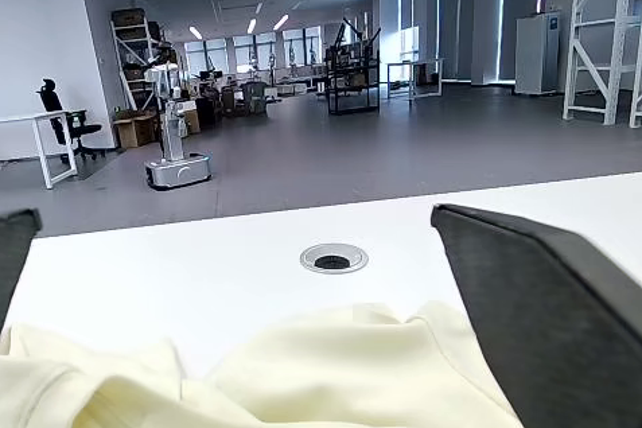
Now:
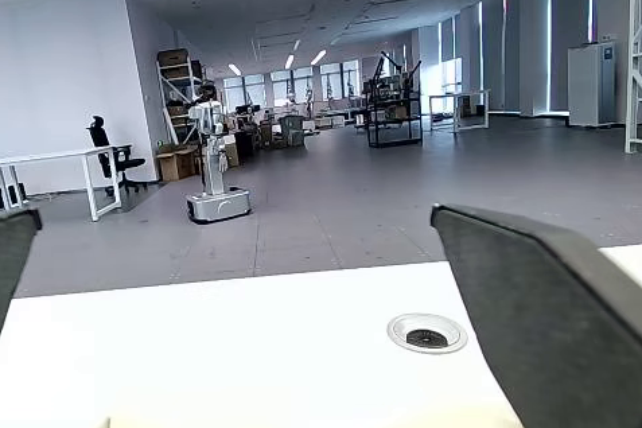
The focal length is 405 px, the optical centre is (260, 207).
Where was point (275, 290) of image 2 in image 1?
[208, 230]
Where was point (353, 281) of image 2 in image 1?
[281, 221]
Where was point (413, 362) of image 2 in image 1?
[318, 279]
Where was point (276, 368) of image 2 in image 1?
[199, 289]
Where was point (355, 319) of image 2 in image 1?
[276, 250]
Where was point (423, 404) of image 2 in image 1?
[318, 307]
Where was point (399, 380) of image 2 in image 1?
[302, 292]
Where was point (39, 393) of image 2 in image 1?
out of view
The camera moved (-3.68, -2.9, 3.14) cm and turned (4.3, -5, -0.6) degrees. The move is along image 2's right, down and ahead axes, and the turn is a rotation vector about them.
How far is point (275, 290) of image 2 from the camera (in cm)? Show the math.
Match in image 1: (208, 230)
Lens distortion: small
Without the rotation = (208, 230) rotated by (-4.3, 5, 0.6) degrees = (243, 260)
Disparity in x = 243 - 275 = -32 px
Pixels from centre = 243 - 260 = -17 px
Depth = (focal length × move right - pixels from centre × move ahead) / disparity = (405 × (-3.68) - (-17) × 3.14) / (-32) = (-1490.4 - (-53.38)) / (-32) = -1437.02 / (-32) = 44.9 cm
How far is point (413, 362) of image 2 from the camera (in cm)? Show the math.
Match in image 1: (318, 279)
Lens distortion: small
Without the rotation = (318, 279) rotated by (-4.3, 5, 0.6) degrees = (355, 313)
Disparity in x = 355 - 413 = -58 px
Pixels from centre = 355 - 260 = 95 px
Depth = (focal length × move right - pixels from centre × move ahead) / disparity = (405 × (-3.68) - 95 × 3.14) / (-58) = (-1490.4 - 298.3) / (-58) = -1788.7 / (-58) = 30.8 cm
